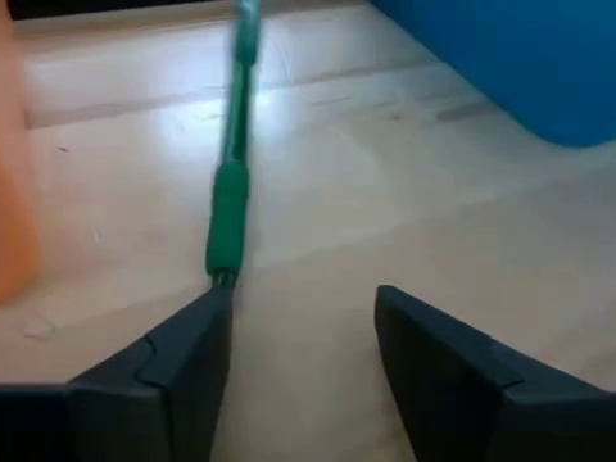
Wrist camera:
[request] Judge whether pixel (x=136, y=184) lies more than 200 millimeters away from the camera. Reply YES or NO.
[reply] NO
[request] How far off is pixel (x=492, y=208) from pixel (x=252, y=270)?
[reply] 91 millimeters
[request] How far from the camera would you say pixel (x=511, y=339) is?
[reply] 121 millimeters
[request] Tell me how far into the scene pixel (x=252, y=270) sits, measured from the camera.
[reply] 123 millimeters
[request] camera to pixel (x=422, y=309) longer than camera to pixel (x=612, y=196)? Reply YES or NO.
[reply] NO
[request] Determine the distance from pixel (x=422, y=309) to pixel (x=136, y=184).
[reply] 102 millimeters
